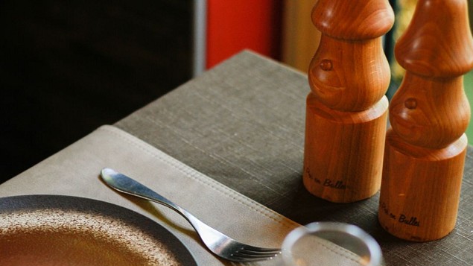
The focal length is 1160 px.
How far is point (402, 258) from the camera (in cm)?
95.9
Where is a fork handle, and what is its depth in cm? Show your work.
Position in the image: (139, 190)
Opposite edges: (101, 172), (195, 219)
Size in the image = sqrt((195 - 101)**2 + (219 - 172)**2) = 105 px
True size ~ 9.3 cm
Distance from the camera = focal length * true size / size in the image = 1160 * 9.3 / 105 = 102.7 cm
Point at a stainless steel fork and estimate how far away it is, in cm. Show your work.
Position in the image: (200, 226)
Opposite edges: (101, 170), (265, 259)
Size in the image = sqrt((265 - 101)**2 + (259 - 170)**2) = 187 px
True size ~ 15.6 cm
Distance from the camera = focal length * true size / size in the image = 1160 * 15.6 / 187 = 96.8 cm
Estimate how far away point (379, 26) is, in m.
0.947
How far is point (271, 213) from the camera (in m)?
1.010
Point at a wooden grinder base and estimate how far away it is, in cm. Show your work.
Position in the image: (420, 188)
Opposite edges: (411, 239), (427, 150)
Size in the image = sqrt((427 - 411)**2 + (239 - 150)**2) = 90 px
True size ~ 7.4 cm
Distance from the camera = focal length * true size / size in the image = 1160 * 7.4 / 90 = 95.4 cm
